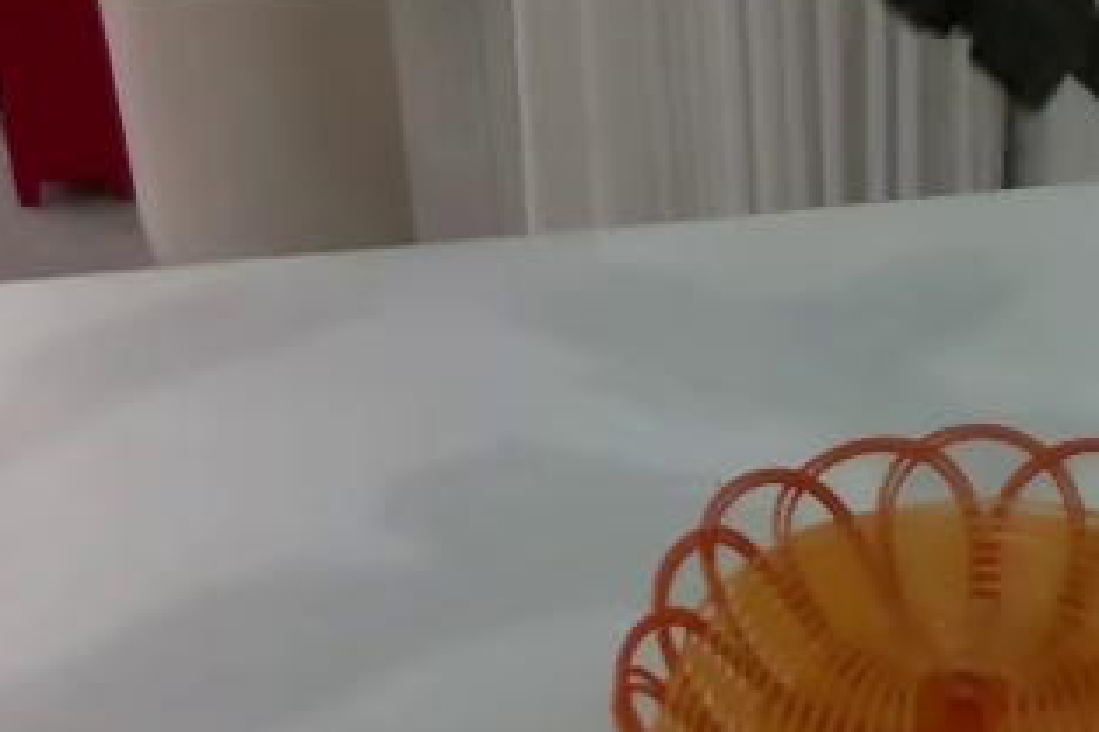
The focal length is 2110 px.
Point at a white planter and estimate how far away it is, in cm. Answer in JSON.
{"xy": [253, 92], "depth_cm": 193.4}
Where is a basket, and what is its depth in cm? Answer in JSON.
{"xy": [946, 628], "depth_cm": 45.6}
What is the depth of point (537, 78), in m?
1.901
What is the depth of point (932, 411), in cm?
61.5
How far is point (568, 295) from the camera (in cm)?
70.1
